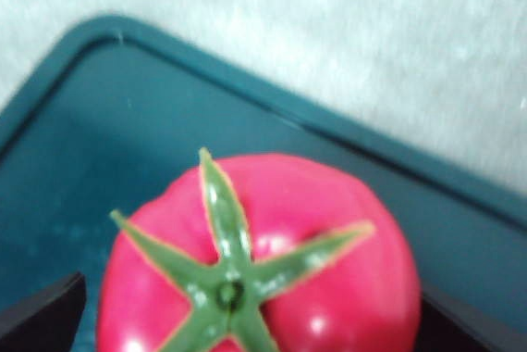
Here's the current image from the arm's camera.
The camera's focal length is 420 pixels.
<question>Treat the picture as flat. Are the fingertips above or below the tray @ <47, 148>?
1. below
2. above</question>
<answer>1</answer>
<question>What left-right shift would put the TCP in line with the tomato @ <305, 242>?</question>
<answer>right by 1.2 centimeters</answer>
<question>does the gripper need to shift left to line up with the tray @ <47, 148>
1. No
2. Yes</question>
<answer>2</answer>
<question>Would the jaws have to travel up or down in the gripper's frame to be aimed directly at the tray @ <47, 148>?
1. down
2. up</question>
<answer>2</answer>
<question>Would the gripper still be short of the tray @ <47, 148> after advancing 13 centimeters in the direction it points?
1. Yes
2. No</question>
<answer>2</answer>
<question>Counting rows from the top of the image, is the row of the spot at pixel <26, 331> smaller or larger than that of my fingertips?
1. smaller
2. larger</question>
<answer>2</answer>
